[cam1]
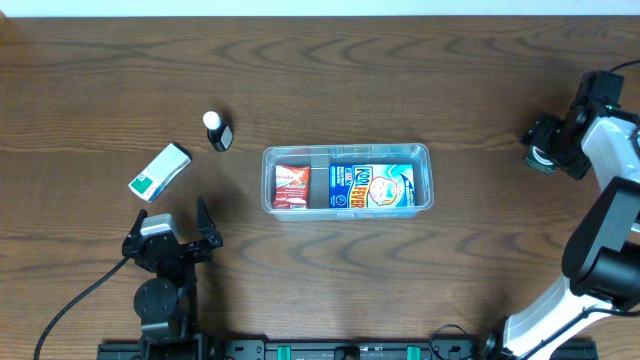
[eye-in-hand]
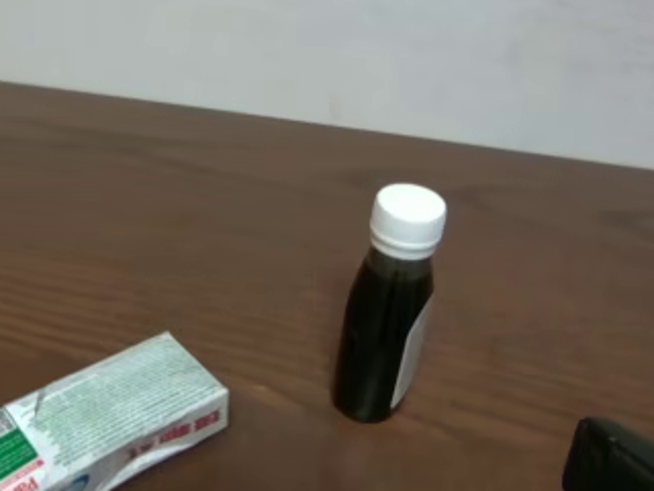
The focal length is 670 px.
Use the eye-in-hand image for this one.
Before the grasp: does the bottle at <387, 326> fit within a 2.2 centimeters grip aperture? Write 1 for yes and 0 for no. 0
